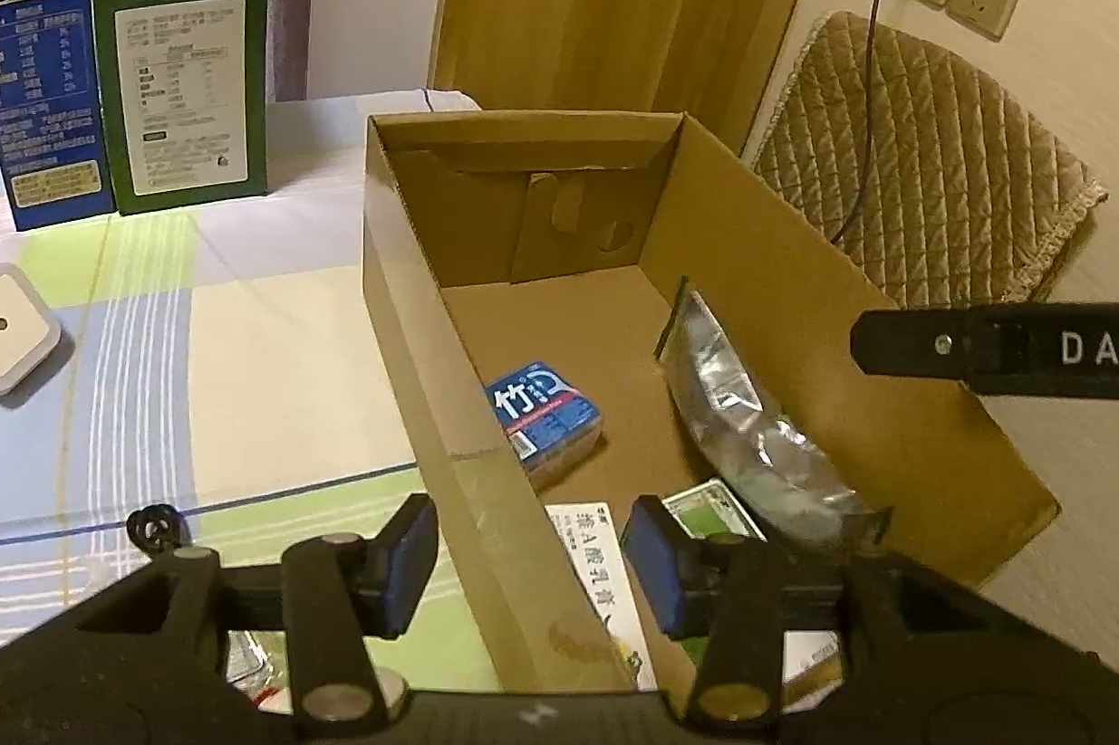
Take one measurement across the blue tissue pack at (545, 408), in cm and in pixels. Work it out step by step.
Actual size: about 5.8 cm
Opposite edges: (523, 367), (574, 462)
Apparent size = sqrt((574 - 523)^2 + (462 - 367)^2) = 108 px
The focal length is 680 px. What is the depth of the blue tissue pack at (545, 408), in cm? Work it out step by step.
Depth = focal length * actual size / apparent size = 680 * 5.8 / 108 = 36.5 cm
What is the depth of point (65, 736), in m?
0.045
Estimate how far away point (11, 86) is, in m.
0.340
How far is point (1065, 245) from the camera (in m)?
0.518
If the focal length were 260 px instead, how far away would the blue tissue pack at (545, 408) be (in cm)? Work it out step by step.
Depth = focal length * actual size / apparent size = 260 * 5.8 / 108 = 14.0 cm
